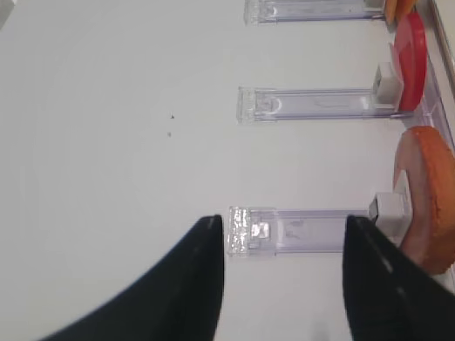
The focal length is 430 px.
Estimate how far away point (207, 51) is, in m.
0.473
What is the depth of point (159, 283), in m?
0.080
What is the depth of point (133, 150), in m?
0.404
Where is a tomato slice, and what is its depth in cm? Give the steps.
Position in the image: (410, 61)
Edge pixels: (406, 16), (414, 110)
Size in the image = √((414 − 406)² + (110 − 16)²) = 94 px
Real size ≈ 8.2 cm
Distance from the camera = focal length × real size / size in the image = 430 × 8.2 / 94 = 37.5 cm
